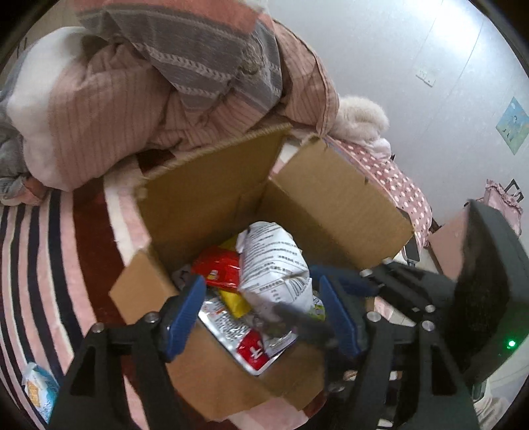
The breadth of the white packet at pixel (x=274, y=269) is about 5 cm.
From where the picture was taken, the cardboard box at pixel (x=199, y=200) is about 15 cm away.
